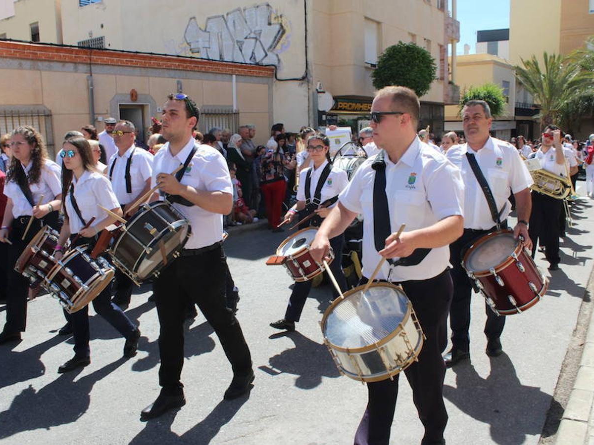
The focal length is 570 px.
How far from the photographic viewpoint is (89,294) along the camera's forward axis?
4434 millimetres

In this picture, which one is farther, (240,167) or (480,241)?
(240,167)

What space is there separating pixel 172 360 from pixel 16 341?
232cm

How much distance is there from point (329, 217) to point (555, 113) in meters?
39.6

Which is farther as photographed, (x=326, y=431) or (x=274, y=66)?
(x=274, y=66)

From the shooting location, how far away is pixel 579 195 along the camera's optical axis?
17.6m

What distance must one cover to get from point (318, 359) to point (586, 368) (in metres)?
2.17

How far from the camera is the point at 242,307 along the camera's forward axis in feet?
21.2

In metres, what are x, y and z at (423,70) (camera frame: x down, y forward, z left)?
(-4.94, 18.73, -4.11)

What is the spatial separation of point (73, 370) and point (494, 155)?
3900 millimetres

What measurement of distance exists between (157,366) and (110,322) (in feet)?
1.92

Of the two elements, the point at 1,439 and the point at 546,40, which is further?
the point at 546,40

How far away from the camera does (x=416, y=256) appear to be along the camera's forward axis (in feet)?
9.62

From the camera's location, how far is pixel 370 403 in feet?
9.91

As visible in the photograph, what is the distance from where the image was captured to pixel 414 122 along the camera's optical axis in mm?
3008

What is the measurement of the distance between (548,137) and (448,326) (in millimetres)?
5237

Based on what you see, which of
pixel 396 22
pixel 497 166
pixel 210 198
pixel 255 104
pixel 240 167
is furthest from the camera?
pixel 396 22

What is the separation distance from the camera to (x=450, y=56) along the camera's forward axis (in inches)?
1116

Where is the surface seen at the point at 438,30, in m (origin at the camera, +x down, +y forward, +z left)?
(-8.45, 25.29, -6.21)

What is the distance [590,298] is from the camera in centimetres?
681

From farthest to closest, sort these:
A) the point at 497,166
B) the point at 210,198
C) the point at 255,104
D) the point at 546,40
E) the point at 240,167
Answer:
the point at 546,40 > the point at 255,104 > the point at 240,167 > the point at 497,166 > the point at 210,198

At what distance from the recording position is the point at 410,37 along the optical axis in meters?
22.9

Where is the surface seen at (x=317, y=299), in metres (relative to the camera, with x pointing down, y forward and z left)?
(0.91, 6.80, -0.24)
